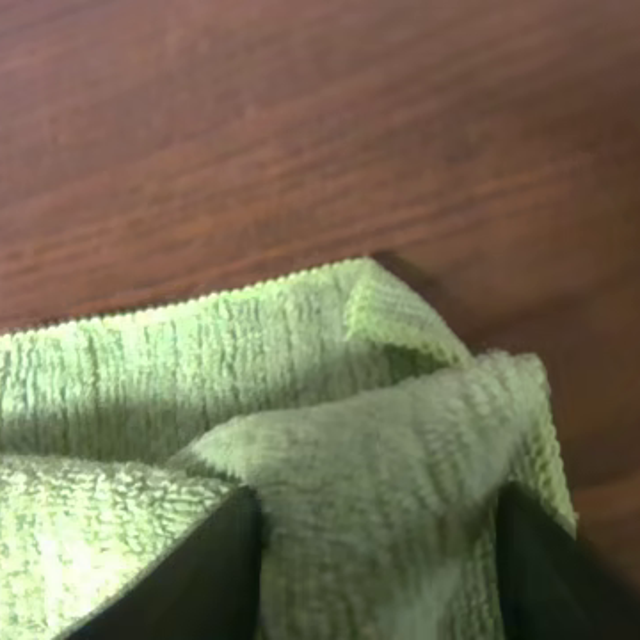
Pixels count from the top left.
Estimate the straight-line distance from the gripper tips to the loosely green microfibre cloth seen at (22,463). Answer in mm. around 79 millimetres
